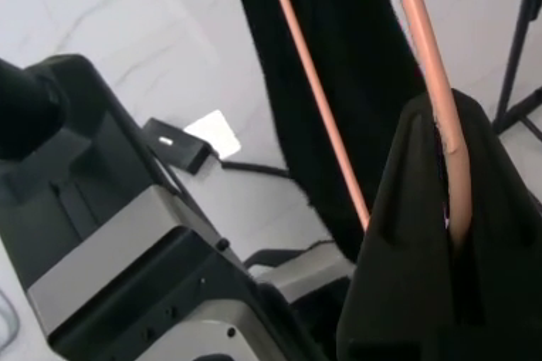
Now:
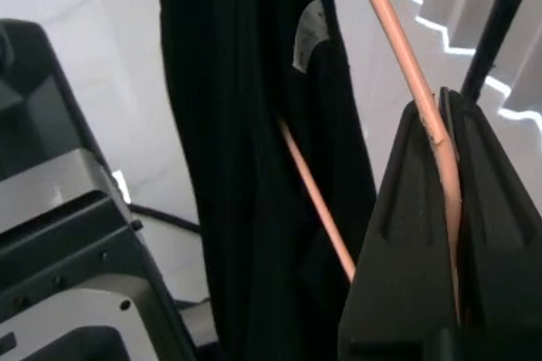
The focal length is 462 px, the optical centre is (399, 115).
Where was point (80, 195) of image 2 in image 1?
[165, 233]
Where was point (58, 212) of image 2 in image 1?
[152, 252]
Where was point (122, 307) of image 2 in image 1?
[229, 334]
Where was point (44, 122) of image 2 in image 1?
[116, 163]
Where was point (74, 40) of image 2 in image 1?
[131, 14]
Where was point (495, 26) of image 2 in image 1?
out of view
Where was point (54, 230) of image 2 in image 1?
[154, 269]
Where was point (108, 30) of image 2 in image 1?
out of view
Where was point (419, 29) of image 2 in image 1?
out of view
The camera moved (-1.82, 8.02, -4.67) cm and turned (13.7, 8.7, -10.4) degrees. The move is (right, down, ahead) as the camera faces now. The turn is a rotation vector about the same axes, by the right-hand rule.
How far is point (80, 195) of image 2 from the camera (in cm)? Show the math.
In image 1: (165, 233)
Lens distortion: small
With the camera's turn undone = (165, 233) rotated by (-13.7, -8.7, 10.4) degrees = (8, 318)
Parallax in y = 318 - 195 = 123 px
Pixels from centre = 318 - 115 = 203 px
Depth = (focal length * move down - pixels from centre * move ahead) / parallax = (462 * 8.02 - 203 * (-4.67)) / 123 = (3705.24 - (-948.01)) / 123 = 4653.25 / 123 = 37.8 cm
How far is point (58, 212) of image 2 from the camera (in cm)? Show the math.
In image 1: (152, 252)
Lens distortion: small
With the camera's turn undone = (152, 252) rotated by (-13.7, -8.7, 10.4) degrees = (-17, 340)
Parallax in y = 340 - 212 = 128 px
Pixels from centre = 340 - 115 = 225 px
Depth = (focal length * move down - pixels from centre * move ahead) / parallax = (462 * 8.02 - 225 * (-4.67)) / 128 = (3705.24 - (-1050.75)) / 128 = 4755.99 / 128 = 37.2 cm
